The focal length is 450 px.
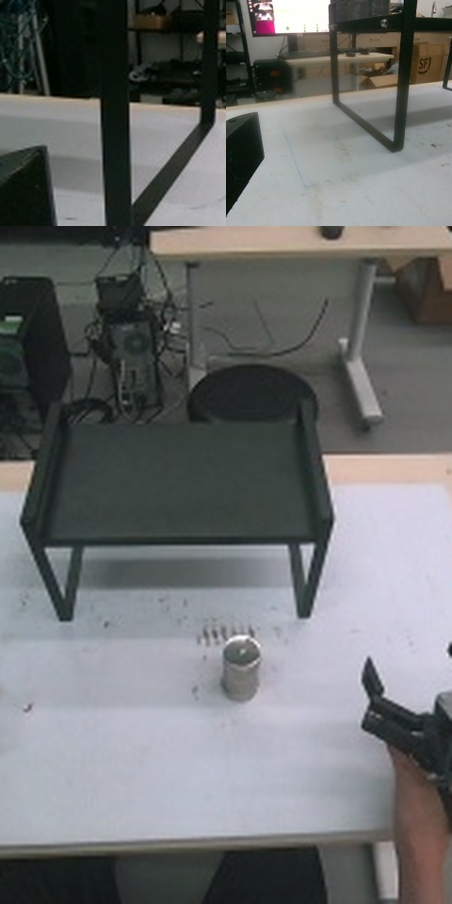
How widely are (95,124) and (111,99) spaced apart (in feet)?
0.743

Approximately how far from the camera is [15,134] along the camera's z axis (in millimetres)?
429

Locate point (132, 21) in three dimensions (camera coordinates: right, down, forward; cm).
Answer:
(16.4, -69.8, 352.1)

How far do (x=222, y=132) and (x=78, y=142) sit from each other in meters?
0.127

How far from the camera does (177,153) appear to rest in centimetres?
35.4

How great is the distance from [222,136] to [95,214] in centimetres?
16.1

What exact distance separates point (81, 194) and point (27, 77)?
7.317 ft

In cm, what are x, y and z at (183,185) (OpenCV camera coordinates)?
(4.8, 5.0, 30.0)

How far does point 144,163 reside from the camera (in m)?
0.345

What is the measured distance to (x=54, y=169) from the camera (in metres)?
0.347

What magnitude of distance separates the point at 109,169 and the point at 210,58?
20.9 cm

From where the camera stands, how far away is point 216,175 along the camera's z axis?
31.2 cm

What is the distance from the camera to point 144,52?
350.0 centimetres

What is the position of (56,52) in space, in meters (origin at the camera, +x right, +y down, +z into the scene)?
(-0.284, -0.325, 2.580)

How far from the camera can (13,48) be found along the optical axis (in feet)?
7.637

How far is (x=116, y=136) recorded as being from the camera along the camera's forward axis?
0.226 meters

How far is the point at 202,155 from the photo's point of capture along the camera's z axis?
0.350 meters
